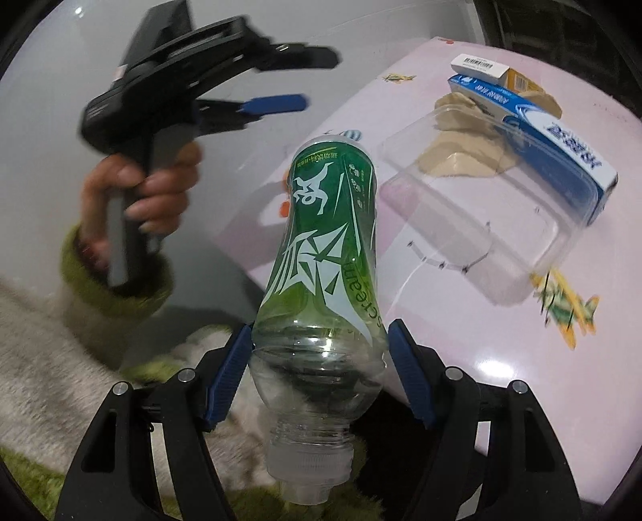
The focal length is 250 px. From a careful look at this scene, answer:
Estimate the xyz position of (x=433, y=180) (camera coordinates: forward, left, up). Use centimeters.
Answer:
(18.2, -9.7, 7.2)

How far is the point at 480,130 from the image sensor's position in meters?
0.18

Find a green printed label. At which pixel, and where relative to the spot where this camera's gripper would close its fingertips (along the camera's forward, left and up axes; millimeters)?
(321, 257), offset (-20, 0, 40)

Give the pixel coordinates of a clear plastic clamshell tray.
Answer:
(478, 200)

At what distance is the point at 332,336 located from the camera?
88 millimetres

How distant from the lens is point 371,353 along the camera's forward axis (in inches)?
3.52

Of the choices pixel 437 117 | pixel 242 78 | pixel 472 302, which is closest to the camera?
pixel 472 302

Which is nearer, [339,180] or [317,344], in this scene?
[317,344]

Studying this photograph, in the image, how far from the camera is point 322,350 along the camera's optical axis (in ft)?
0.28

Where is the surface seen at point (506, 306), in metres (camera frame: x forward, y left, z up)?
(0.115, -0.112, -0.024)

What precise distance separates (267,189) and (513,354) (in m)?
0.29

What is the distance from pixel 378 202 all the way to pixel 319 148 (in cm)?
6.9

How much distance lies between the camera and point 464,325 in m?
0.12

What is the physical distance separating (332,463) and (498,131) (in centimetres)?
27.1

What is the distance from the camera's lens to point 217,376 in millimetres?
67

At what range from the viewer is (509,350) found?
10.3 cm

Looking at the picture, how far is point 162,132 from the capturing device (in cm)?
11.5

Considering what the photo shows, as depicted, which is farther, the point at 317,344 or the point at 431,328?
the point at 431,328

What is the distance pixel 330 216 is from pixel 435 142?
16.4 cm
